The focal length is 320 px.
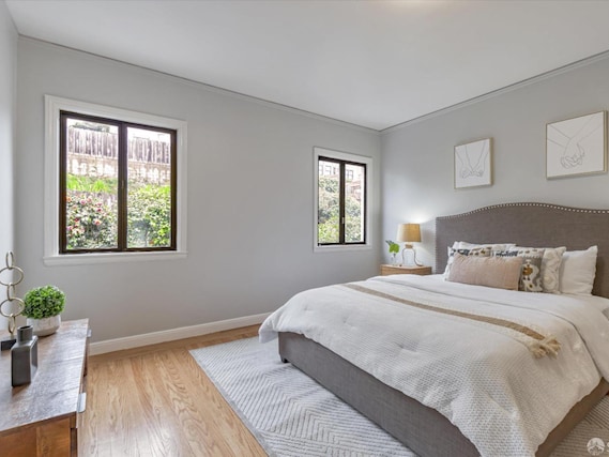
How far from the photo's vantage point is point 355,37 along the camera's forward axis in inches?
101

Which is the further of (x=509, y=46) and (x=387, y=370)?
(x=509, y=46)

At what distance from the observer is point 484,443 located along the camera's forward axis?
122 cm

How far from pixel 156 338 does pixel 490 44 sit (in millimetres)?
3998

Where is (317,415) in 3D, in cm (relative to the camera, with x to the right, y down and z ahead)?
(8, 114, 196)

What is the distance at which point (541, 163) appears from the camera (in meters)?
3.12

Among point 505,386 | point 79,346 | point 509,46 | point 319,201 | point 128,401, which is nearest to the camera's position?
point 505,386

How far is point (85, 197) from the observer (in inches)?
117

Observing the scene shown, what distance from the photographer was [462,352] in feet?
4.74

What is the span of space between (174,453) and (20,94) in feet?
9.57

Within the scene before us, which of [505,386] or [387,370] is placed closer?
[505,386]

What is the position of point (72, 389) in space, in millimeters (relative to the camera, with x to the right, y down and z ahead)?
(-834, 578, 1191)

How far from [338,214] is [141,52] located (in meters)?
2.96

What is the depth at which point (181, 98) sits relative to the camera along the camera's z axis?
11.0 feet

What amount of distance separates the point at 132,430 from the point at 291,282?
242cm

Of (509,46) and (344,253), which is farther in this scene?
(344,253)

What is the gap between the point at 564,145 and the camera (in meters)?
2.93

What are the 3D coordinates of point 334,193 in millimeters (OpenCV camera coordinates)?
(441, -513, 4642)

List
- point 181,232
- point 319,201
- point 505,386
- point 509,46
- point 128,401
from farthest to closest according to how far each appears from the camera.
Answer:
1. point 319,201
2. point 181,232
3. point 509,46
4. point 128,401
5. point 505,386

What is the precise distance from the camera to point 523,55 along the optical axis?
8.93 ft

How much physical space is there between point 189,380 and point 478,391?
203 cm

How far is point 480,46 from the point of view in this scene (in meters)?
2.62

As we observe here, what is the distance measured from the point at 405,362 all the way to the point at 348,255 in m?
3.07
